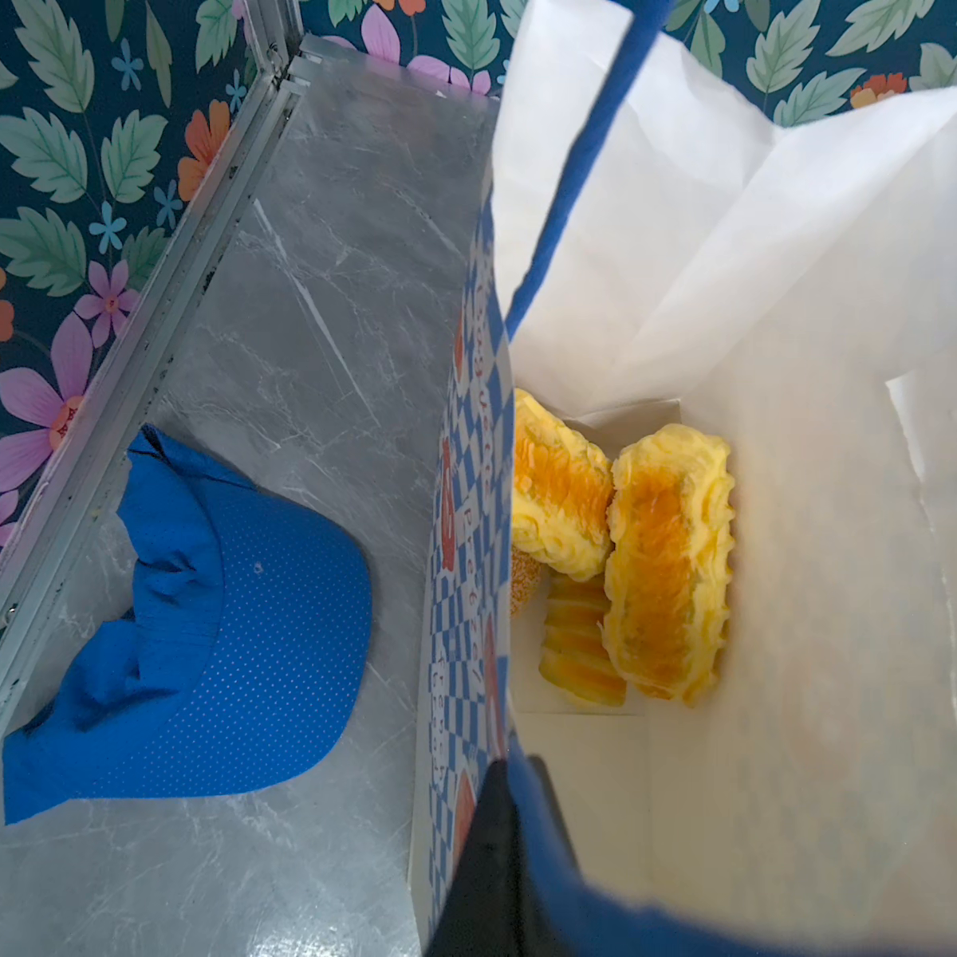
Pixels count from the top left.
Question: In the approach direction, what's the distance between the fingertips and the blue cap near x=215, y=629?
Answer: 177mm

Question: In order to align with the blue cap near x=215, y=629, should the arm translate left or right?
Answer: left

